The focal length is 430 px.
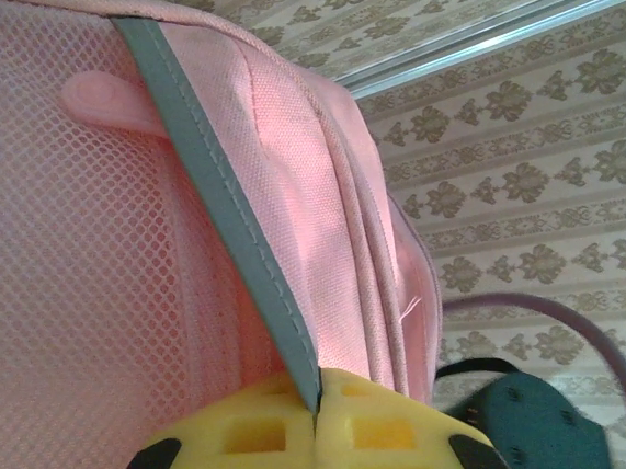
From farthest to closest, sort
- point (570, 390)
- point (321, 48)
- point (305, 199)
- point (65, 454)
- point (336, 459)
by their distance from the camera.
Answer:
point (570, 390) > point (321, 48) > point (305, 199) > point (65, 454) > point (336, 459)

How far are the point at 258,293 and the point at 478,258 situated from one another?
76.2 centimetres

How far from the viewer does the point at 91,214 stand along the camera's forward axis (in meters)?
0.091

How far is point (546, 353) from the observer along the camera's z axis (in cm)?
73.7

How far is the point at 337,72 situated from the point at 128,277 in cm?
77.1

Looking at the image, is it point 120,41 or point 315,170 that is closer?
point 120,41

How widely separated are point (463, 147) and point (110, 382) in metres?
0.767

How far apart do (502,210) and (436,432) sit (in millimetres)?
751

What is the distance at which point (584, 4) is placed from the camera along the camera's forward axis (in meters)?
0.639

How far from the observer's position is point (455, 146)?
2.530ft

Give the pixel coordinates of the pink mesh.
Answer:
(61,298)

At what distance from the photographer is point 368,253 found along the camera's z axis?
0.131 meters

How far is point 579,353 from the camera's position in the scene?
2.343 feet

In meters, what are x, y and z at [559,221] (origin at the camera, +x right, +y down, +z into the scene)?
(0.407, -0.021, 0.706)

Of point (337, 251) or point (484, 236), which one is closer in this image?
point (337, 251)

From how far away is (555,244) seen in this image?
71.2cm

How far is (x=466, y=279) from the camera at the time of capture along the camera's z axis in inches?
30.99

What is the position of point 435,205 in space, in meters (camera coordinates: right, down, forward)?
(0.228, -0.054, 0.799)
